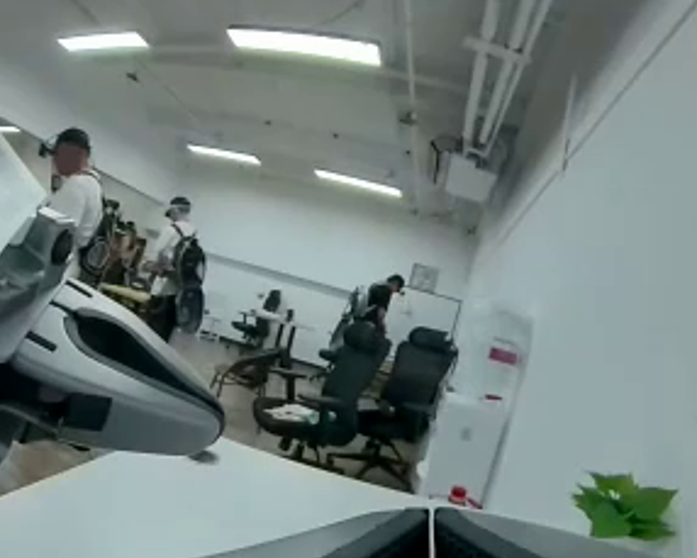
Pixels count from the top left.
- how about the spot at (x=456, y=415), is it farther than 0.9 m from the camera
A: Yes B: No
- A
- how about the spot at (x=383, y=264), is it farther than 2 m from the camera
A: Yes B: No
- A
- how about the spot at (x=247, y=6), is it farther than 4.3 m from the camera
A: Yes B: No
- B
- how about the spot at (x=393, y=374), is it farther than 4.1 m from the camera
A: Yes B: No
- B
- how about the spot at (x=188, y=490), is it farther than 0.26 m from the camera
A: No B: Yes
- B
